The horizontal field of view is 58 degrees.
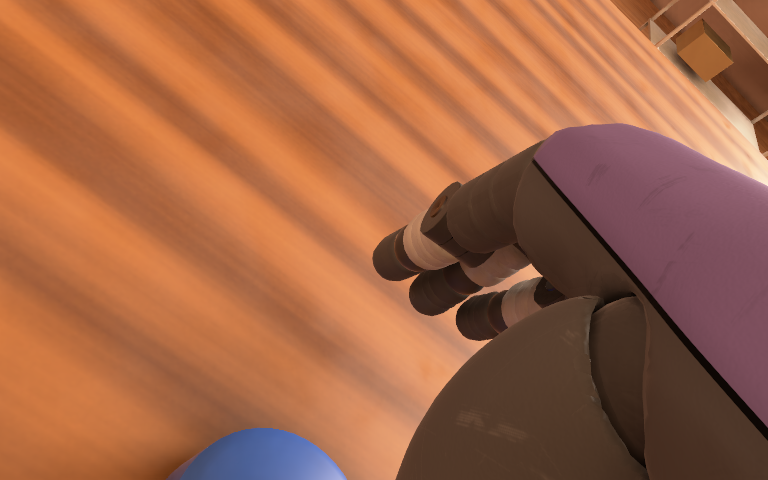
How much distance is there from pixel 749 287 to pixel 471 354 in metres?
0.23

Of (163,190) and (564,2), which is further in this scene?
(564,2)

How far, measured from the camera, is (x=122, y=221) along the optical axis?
221 mm

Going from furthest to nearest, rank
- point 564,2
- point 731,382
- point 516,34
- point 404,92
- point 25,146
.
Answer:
1. point 564,2
2. point 516,34
3. point 404,92
4. point 25,146
5. point 731,382

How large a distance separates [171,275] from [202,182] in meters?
0.04

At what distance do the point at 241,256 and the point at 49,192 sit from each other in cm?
6.4

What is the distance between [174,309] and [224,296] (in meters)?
0.02

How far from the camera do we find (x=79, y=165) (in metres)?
0.22

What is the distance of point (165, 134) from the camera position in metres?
0.25

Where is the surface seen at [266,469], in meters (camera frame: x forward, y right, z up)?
(0.185, -0.031, -0.061)

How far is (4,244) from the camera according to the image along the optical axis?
0.19m

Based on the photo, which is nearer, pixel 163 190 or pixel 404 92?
pixel 163 190

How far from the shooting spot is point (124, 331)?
7.99 inches

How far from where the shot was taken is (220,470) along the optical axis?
0.18 m

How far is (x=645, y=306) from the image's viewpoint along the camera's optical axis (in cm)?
7.9

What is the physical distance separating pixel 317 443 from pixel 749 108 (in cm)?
441.1

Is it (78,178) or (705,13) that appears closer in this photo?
(78,178)

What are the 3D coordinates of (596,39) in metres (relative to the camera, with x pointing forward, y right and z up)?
(0.597, 0.183, 0.173)

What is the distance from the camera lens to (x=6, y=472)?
0.17m

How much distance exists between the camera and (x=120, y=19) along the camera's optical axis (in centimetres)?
26.5

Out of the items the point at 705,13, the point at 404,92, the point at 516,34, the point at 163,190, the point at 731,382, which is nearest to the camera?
the point at 731,382

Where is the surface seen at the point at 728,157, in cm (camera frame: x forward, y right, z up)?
(66.0, 32.9, 7.9)

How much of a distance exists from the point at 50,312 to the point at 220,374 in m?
0.05
